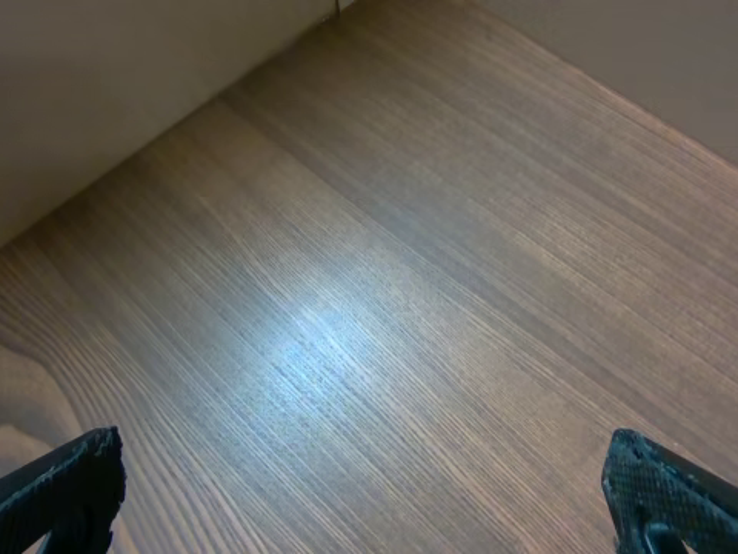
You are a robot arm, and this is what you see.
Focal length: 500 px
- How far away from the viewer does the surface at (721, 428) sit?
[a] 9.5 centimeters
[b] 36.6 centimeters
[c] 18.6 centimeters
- [b] 36.6 centimeters
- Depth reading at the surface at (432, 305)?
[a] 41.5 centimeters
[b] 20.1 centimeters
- [a] 41.5 centimeters
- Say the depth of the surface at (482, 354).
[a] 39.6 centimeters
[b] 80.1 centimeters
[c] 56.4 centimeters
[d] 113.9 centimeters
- [a] 39.6 centimeters
